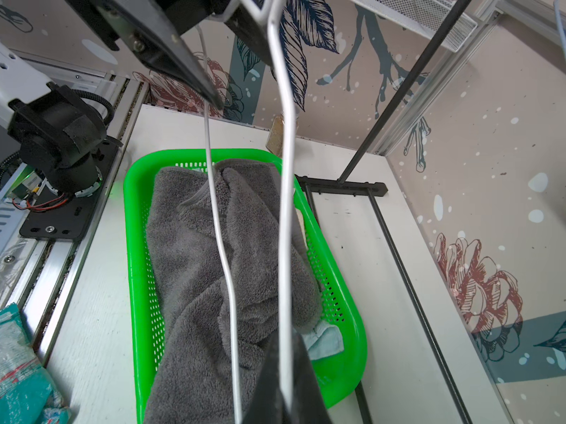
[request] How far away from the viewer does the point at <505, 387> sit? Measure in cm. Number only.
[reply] 47.0
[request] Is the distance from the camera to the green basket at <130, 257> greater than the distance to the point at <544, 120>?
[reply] no
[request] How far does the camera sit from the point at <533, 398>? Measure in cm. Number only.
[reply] 43.3
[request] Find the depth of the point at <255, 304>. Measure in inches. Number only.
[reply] 10.5
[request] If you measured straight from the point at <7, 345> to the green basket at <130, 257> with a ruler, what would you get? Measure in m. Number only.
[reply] 0.143
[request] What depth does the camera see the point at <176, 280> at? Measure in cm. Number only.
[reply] 29.7
